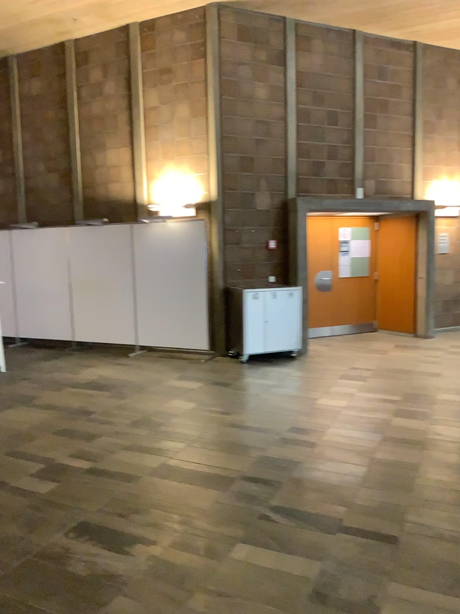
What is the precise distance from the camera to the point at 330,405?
4883 millimetres

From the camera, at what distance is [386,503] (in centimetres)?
300

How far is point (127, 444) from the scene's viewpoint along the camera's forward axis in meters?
4.03

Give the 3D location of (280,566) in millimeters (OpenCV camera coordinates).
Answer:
(235, 1240, 2439)

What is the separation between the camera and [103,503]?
3078 millimetres

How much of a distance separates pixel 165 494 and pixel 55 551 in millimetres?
758

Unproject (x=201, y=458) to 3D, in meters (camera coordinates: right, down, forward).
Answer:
(-0.22, 1.11, 3.72)

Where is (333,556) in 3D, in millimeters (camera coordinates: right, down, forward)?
(498, 1225, 2502)

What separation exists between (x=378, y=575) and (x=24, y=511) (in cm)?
201

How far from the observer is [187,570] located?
95.0 inches

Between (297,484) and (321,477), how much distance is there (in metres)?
0.19

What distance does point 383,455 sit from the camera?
3.68 m

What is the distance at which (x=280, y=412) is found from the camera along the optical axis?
4719 mm

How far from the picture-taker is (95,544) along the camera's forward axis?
2.65 m

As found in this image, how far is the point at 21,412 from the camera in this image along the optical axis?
490 centimetres
